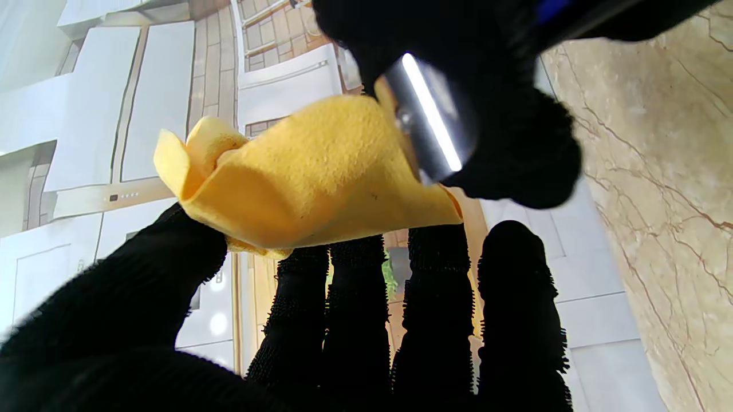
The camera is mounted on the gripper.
For the surface at x=173, y=91 versus the surface at x=587, y=307, closer to the camera is the surface at x=587, y=307.
For the surface at x=585, y=166 versus the surface at x=629, y=186, closer to the camera is the surface at x=629, y=186.
For the surface at x=90, y=254 versus the surface at x=596, y=367, closer to the camera is the surface at x=596, y=367.
The surface at x=172, y=21 sits 24.8 inches from the camera.
